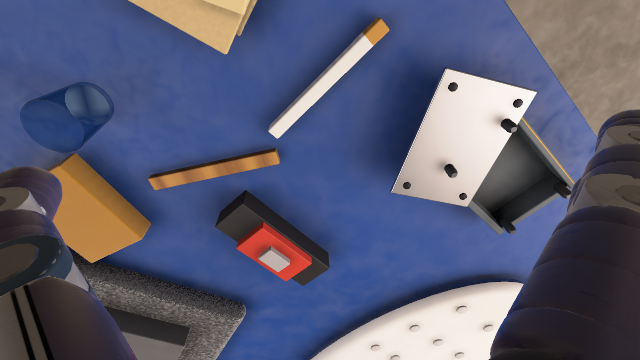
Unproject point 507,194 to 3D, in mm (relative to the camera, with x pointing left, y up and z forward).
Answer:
(-279, -22, 490)

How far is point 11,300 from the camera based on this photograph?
0.062 metres

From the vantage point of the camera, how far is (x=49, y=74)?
37.8 centimetres

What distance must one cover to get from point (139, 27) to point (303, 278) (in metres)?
0.404

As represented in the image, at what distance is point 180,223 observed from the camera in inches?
19.85

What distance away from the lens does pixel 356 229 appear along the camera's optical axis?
0.524m

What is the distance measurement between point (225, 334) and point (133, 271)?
7.81 inches

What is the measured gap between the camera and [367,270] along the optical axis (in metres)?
0.577

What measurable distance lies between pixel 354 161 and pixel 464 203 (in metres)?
0.158

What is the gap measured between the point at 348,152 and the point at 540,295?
0.402 m

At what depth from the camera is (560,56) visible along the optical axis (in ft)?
3.731

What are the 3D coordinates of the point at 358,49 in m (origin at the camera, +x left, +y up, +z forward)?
(-0.042, 0.142, 0.358)

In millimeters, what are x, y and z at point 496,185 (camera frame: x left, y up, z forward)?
(-257, -8, 480)

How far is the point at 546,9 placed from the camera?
1.055m

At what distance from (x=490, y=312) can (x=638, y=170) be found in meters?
0.628

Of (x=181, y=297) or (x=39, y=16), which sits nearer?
(x=39, y=16)

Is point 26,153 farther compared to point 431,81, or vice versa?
point 26,153

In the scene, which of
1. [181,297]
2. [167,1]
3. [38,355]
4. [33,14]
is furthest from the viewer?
[181,297]

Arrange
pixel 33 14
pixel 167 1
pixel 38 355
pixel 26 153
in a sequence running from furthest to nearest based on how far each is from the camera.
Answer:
1. pixel 26 153
2. pixel 33 14
3. pixel 167 1
4. pixel 38 355

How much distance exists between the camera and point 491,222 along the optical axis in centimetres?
47.2

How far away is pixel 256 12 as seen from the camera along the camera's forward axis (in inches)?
13.83

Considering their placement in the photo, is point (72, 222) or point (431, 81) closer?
point (431, 81)

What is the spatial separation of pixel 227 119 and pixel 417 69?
24.0 centimetres
